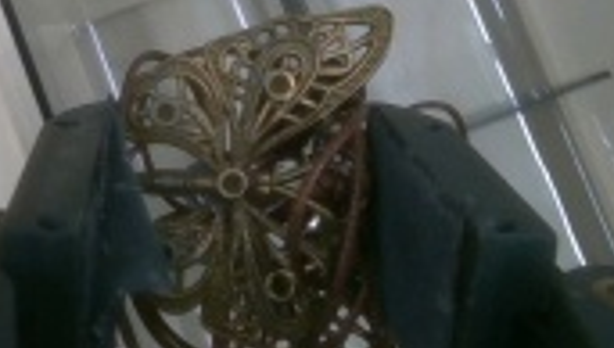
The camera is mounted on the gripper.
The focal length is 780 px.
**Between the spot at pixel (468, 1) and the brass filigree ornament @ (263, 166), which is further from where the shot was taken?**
spot at pixel (468, 1)

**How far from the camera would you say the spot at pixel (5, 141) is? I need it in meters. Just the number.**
0.190

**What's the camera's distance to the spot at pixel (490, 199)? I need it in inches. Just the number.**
3.2

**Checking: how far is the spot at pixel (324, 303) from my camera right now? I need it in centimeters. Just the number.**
10.1

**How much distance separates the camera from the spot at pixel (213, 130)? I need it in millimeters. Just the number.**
105

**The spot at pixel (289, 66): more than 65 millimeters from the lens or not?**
yes

